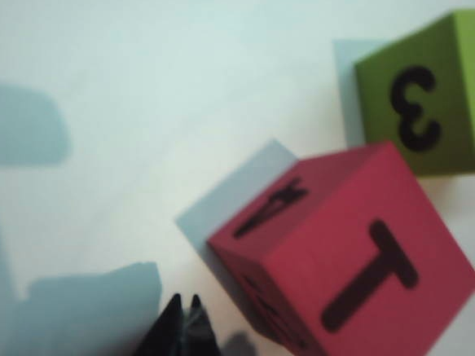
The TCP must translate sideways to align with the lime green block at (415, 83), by 7.7 centimeters right.
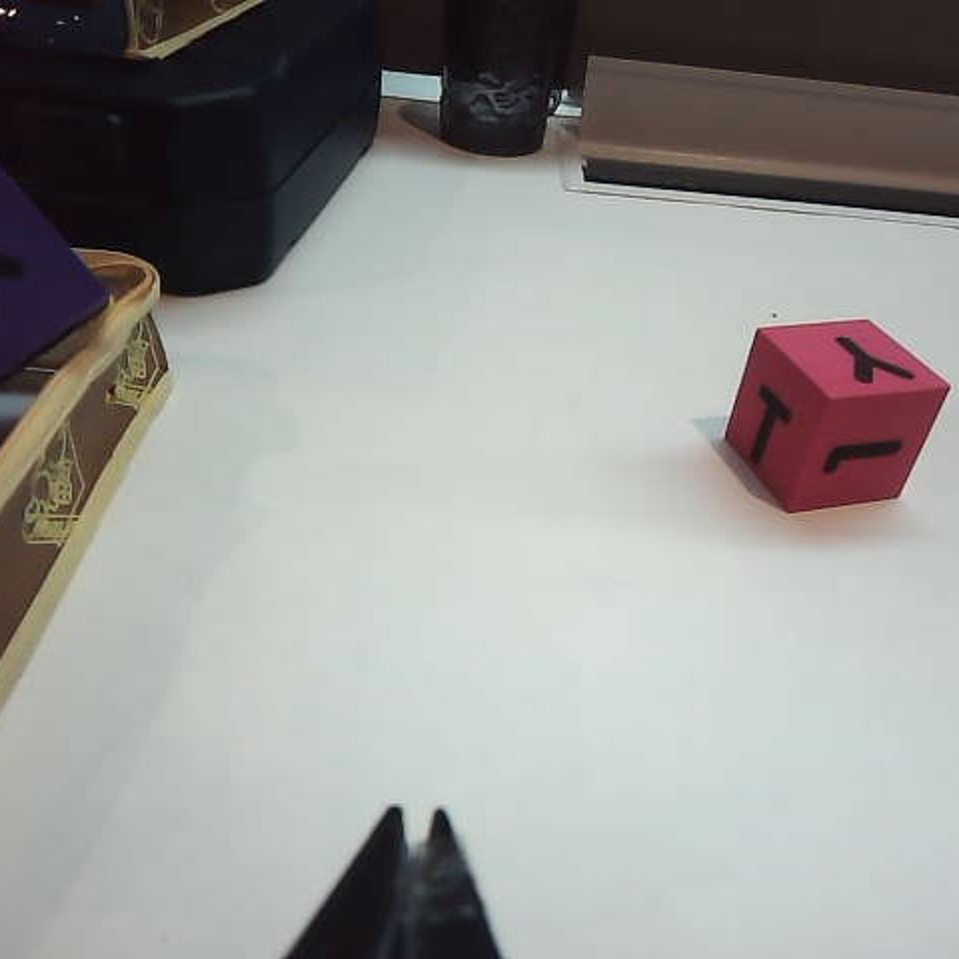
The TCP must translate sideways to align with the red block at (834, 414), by 12.0 centimeters right.
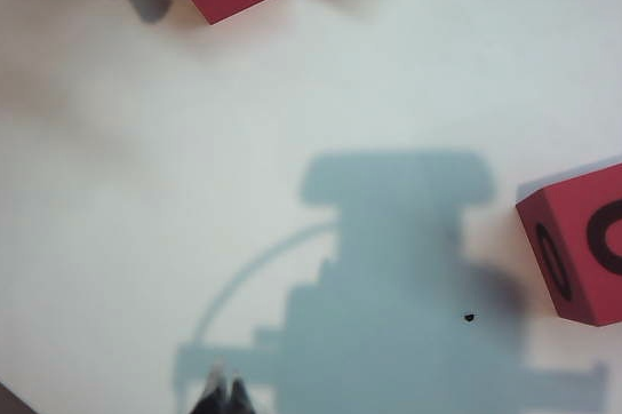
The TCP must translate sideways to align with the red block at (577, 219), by 11.0 centimeters right.
